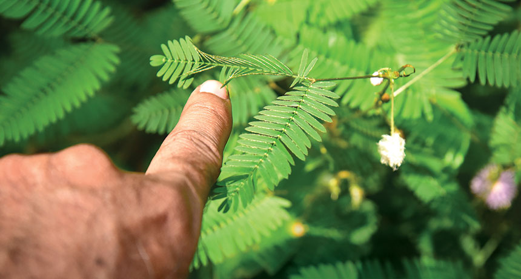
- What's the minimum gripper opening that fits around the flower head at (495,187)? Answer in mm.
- 20 mm.
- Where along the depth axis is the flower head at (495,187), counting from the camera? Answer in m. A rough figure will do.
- 0.22 m.
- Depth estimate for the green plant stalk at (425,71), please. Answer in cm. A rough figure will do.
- 16 cm.
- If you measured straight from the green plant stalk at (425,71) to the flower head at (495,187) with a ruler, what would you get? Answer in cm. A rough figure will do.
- 10 cm.
